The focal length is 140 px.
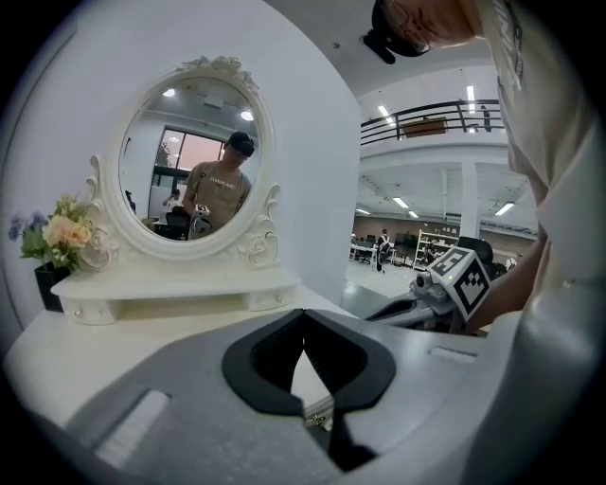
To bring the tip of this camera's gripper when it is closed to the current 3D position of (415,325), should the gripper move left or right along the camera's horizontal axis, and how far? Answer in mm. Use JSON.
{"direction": "right", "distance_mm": 144}

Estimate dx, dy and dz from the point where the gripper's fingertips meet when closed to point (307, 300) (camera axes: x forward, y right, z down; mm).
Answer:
(427, 5, 185)

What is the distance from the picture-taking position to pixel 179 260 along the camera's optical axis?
13.55 inches

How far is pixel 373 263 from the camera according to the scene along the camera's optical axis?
16.419ft

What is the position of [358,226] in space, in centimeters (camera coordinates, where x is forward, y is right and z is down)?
(537.8, 212.5, -52.5)

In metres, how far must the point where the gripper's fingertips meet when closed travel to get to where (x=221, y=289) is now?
0.335

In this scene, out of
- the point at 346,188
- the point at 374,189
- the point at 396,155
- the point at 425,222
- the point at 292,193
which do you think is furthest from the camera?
the point at 425,222

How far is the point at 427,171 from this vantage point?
7.221 ft

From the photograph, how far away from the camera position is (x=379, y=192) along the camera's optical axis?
3897 millimetres

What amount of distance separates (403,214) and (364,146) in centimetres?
320.4

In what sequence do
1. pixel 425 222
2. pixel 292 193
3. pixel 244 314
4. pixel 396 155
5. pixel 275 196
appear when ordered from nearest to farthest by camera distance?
pixel 244 314
pixel 275 196
pixel 292 193
pixel 396 155
pixel 425 222

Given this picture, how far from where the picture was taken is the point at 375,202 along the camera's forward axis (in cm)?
434.3

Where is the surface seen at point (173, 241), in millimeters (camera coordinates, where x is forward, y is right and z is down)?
(341, -390, 3)

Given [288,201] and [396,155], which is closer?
[288,201]

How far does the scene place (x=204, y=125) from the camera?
340mm

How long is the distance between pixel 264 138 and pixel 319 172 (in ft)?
1.027

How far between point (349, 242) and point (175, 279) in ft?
3.132

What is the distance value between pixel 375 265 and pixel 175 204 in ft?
18.586

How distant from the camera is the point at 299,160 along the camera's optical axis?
57.6 cm

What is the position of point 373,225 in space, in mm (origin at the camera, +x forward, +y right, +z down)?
(5142, 2657, -550)

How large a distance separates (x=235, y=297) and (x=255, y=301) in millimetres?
87

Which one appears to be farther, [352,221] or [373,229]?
[373,229]

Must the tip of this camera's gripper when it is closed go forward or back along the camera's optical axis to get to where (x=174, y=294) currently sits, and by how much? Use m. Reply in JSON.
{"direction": "forward", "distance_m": 0.155}

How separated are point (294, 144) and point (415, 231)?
6154 mm

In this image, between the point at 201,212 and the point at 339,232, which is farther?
the point at 339,232

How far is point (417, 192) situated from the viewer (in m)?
3.368

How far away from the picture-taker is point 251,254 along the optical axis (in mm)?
494
